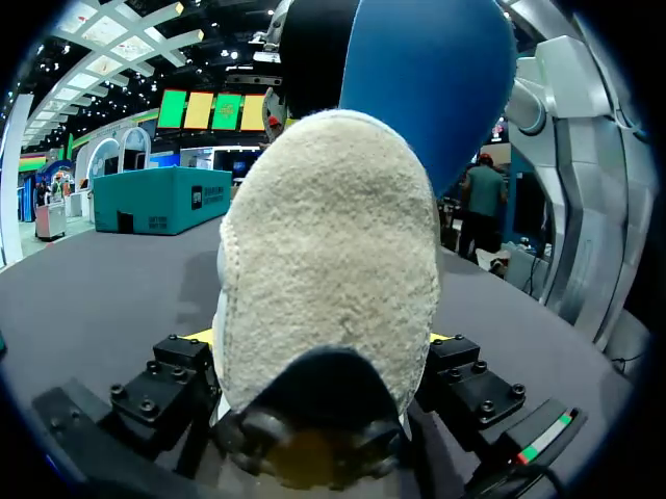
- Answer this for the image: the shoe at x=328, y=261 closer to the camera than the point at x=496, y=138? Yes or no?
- yes
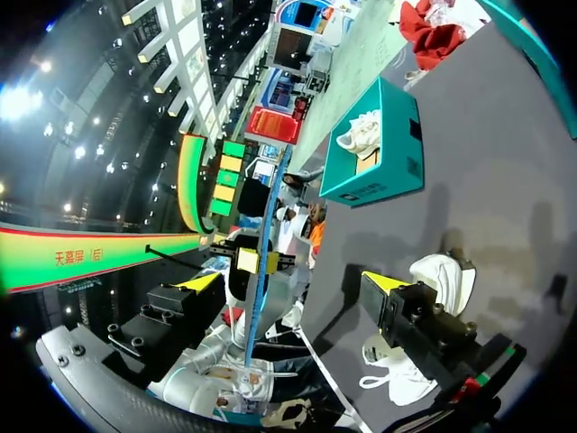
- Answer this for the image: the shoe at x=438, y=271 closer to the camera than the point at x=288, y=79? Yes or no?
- yes
